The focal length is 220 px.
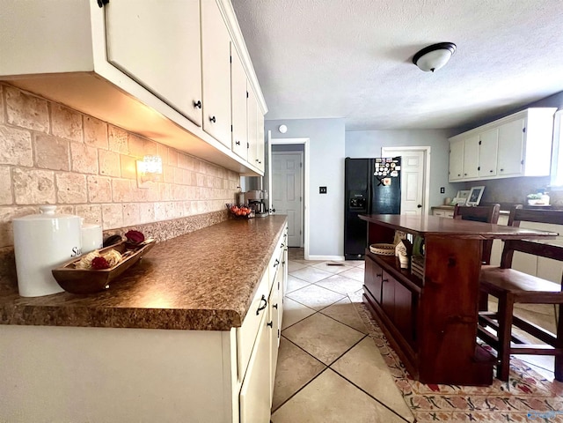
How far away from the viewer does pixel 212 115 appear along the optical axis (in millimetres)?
1082

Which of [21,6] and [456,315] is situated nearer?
[21,6]

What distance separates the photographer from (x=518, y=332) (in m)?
1.68

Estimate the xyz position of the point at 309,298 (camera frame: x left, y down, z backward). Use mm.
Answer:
(-300, 937, -2363)

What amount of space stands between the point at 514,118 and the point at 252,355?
4536 mm

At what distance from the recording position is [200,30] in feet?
3.08

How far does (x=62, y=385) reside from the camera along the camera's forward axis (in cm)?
46

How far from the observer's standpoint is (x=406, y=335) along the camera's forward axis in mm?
1430

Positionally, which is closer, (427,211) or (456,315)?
(456,315)

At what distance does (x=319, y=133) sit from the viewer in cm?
367

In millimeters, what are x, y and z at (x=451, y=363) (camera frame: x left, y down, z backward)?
(-979, 872, -1256)

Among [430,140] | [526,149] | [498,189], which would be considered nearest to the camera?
[526,149]

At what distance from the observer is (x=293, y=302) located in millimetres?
2256

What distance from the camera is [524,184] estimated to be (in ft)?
10.6

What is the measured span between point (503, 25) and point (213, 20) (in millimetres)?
2146

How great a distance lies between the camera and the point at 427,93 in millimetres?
2775

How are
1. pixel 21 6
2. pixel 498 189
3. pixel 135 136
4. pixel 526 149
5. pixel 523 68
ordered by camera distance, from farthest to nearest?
1. pixel 498 189
2. pixel 526 149
3. pixel 523 68
4. pixel 135 136
5. pixel 21 6

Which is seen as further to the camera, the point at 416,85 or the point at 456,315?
the point at 416,85

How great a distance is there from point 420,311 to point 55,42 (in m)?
1.77

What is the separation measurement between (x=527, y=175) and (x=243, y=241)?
4.02m

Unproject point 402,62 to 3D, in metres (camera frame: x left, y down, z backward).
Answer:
(-1.16, -1.43, -2.10)

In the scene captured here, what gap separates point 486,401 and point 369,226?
4.72 feet

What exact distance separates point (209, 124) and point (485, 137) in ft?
14.7
